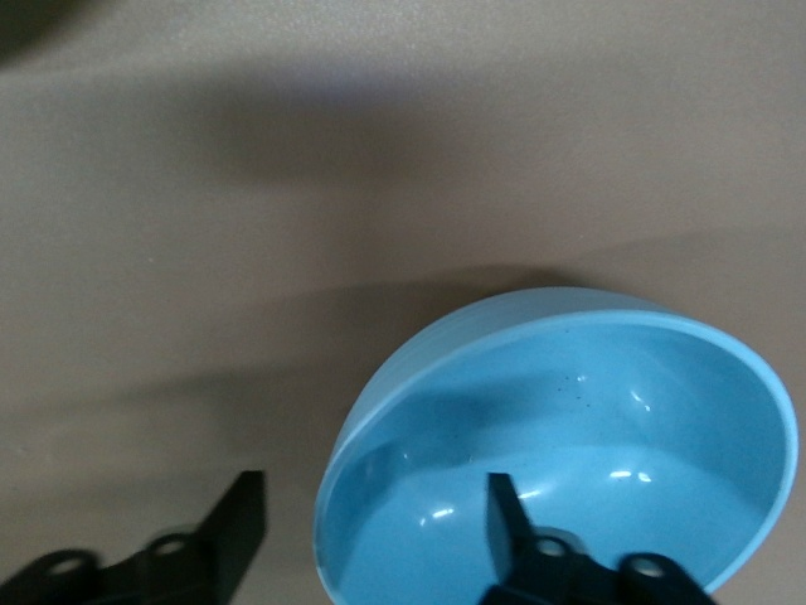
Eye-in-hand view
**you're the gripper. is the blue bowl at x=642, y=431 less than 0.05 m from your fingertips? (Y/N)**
N.

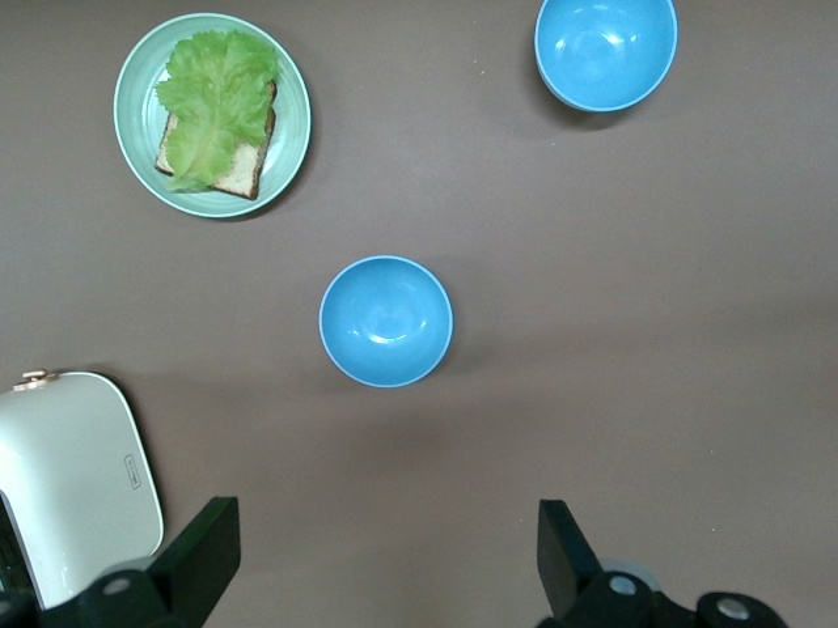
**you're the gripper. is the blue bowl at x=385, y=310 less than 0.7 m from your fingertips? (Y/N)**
Y.

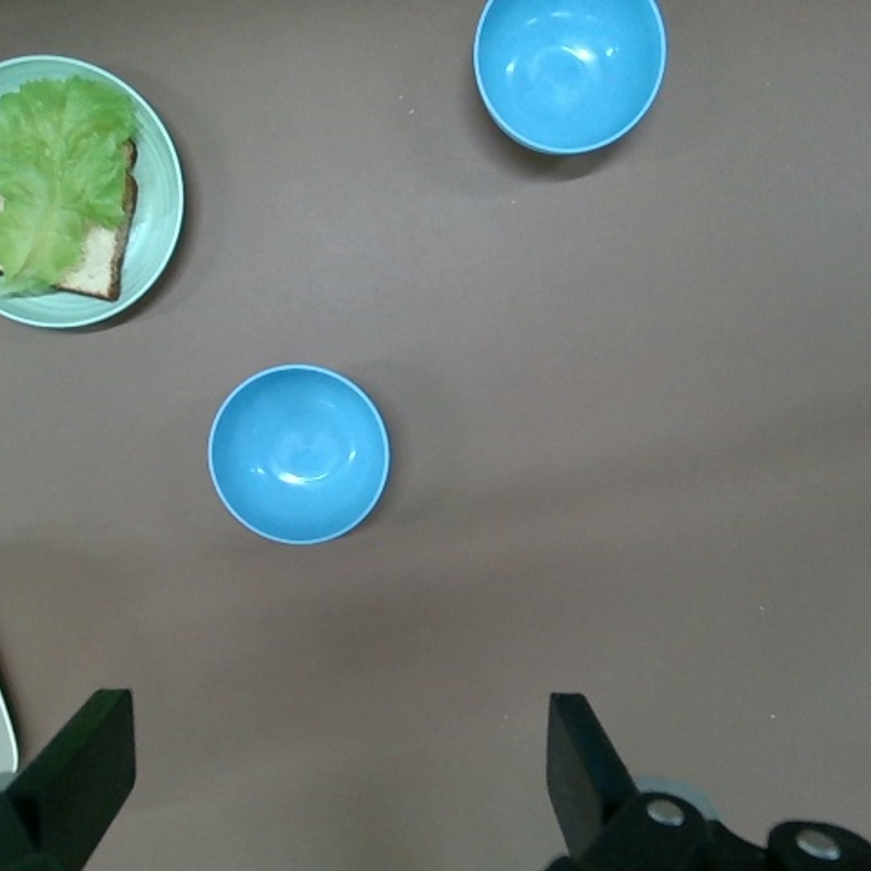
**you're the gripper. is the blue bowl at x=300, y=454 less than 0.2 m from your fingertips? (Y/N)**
N.

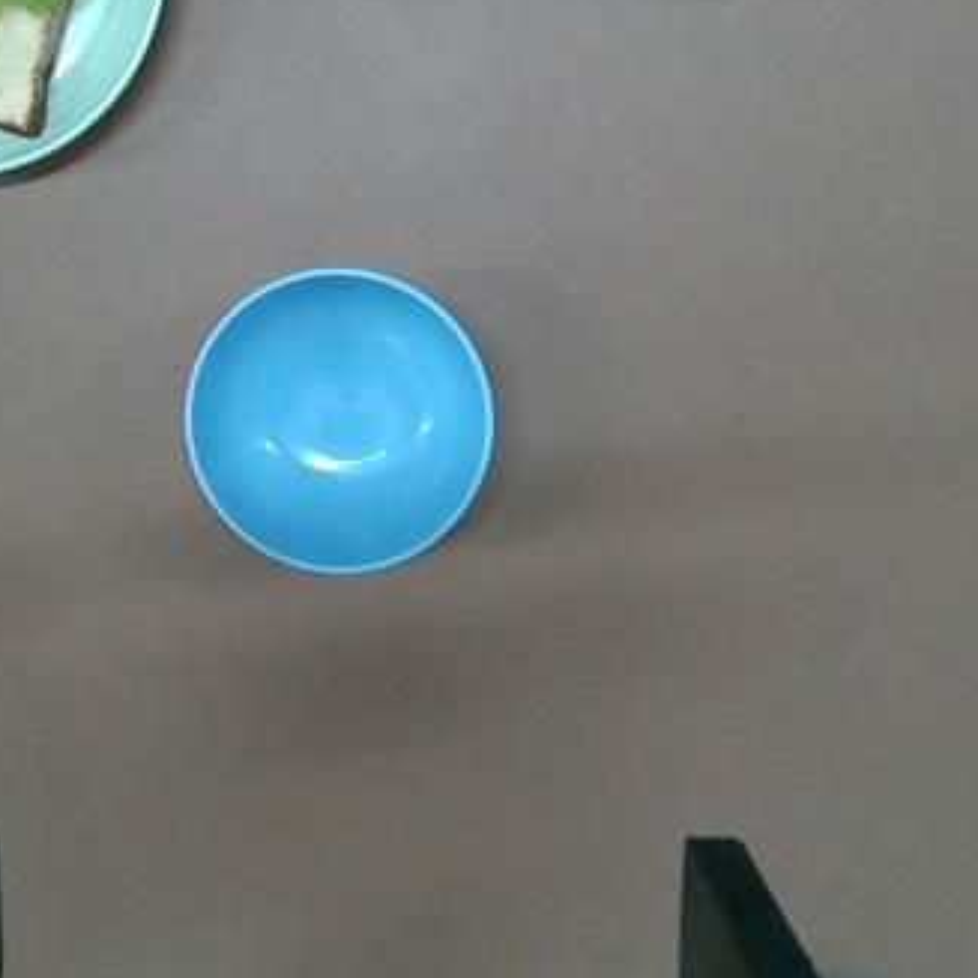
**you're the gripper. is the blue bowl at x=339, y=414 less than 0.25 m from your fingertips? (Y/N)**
N.

